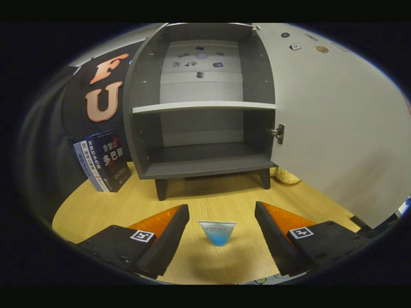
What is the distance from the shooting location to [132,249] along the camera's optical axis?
5.4 cm

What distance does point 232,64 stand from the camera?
0.56 meters

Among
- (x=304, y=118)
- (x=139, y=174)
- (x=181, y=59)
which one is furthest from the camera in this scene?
(x=181, y=59)

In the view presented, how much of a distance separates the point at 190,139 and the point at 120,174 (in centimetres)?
36.3

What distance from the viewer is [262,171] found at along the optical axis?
410 mm

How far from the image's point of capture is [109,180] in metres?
0.44

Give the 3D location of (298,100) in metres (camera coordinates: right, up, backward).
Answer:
(0.194, 0.137, -0.233)

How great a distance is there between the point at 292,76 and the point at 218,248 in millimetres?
460

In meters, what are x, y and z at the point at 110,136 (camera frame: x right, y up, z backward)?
(-0.386, 0.084, -0.471)

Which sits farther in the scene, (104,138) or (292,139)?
(104,138)

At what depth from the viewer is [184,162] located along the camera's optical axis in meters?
0.43

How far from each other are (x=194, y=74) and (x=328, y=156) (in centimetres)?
64.2

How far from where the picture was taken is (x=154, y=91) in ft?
1.51

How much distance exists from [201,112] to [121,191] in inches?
19.78

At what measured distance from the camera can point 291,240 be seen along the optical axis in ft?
0.19

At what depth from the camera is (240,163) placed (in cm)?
39.3
